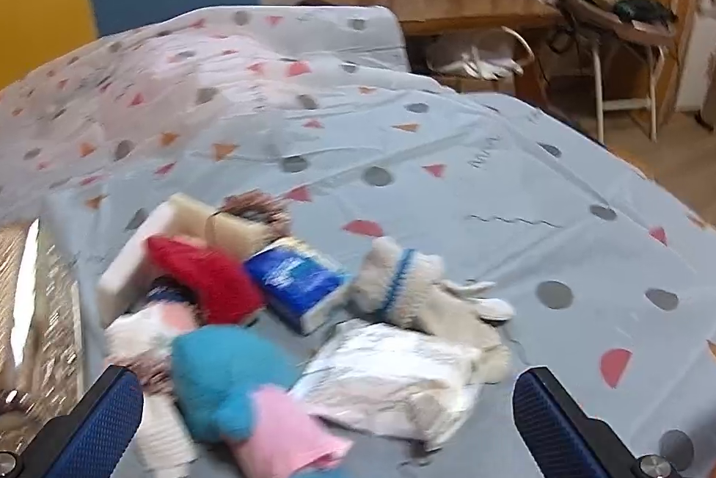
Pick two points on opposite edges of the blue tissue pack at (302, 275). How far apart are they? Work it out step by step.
True size ≈ 5.6 cm
Edge pixels: (270, 308), (322, 256)
Apparent size = √((322 − 270)² + (308 − 256)²) = 74 px
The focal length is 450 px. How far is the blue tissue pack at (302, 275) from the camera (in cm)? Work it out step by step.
Distance = focal length × true size / apparent size = 450 × 5.6 / 74 = 34.1 cm
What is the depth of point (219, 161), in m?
0.48
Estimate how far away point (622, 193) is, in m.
0.42
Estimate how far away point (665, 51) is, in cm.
137.4
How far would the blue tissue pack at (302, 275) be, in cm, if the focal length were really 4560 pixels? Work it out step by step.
Distance = focal length × true size / apparent size = 4560 × 5.6 / 74 = 345.1 cm
